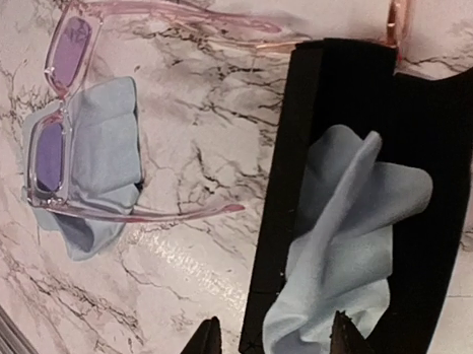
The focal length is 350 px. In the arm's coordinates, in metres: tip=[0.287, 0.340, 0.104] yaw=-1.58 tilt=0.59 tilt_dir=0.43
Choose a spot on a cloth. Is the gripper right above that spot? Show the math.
Cloth: pixel (353, 195)
Spot straight below the gripper: (307, 287)
Error right in the picture: about 0.019 m
Error up in the picture: about 0.039 m
Picture right, in the arm's axes = (cos(yaw), sin(yaw)) = (cos(-1.58), sin(-1.58)) = (-0.009, -1.000)
Picture up, in the arm's axes = (-sin(yaw), cos(yaw)) = (1.000, -0.009)
Move = error right * picture right + error up * picture up = 0.019 * (-0.009, -1.000) + 0.039 * (1.000, -0.009) = (0.039, -0.019) m
Goal = tip + move = (0.287, 0.340) + (0.039, -0.019) = (0.326, 0.321) m
Length of the move = sqrt(0.039^2 + (-0.019)^2) = 0.043 m
Lined up (within 0.02 m)? 0.043 >= 0.02, so no
